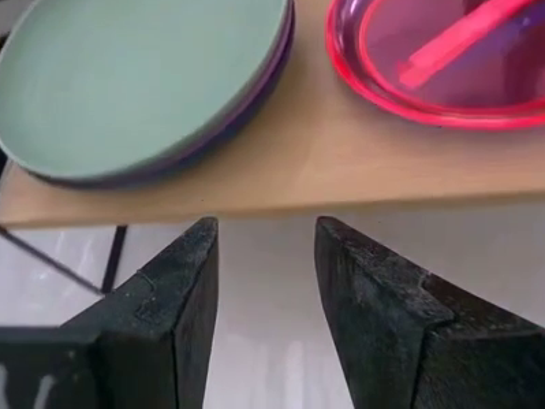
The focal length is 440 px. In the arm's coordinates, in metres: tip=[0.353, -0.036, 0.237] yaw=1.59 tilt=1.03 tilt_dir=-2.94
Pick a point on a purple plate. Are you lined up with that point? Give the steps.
Purple plate: pixel (239, 108)
Where the gripper would land if it went straight down: (325, 349)
Offset right in the image ≈ -0.023 m
Offset up in the image ≈ 0.110 m
Image right, in the arm's axes = (cos(yaw), sin(yaw)) = (cos(1.59), sin(1.59)) = (-0.019, 1.000)
Image up, in the arm's axes = (-sin(yaw), cos(yaw)) = (-1.000, -0.019)
Move = offset right · image right + offset up · image up = -0.023 · (-0.019, 1.000) + 0.110 · (-1.000, -0.019) = (-0.110, -0.025) m
Goal = tip + move = (0.353, -0.036) + (-0.110, -0.025) = (0.243, -0.061) m
Length of the move = √((-0.110)² + (-0.025)²) = 0.113 m
Lined up (within 0.02 m)? 0.113 ≥ 0.02, so no
